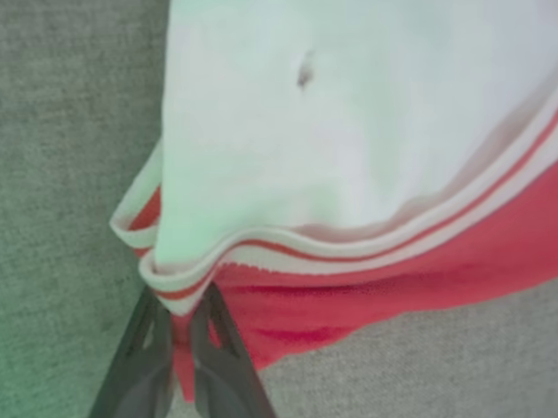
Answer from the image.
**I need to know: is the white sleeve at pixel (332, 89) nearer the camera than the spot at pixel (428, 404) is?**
Yes

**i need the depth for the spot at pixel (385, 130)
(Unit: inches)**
4.6 in from the camera.

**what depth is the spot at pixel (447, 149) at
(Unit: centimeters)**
The spot at pixel (447, 149) sits about 13.1 cm away.

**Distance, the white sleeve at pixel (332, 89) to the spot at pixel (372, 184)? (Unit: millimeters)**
That's roughly 27 mm.

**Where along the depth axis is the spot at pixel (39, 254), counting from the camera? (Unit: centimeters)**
Roughly 9.6 cm from the viewpoint.

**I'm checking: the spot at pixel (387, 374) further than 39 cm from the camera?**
No

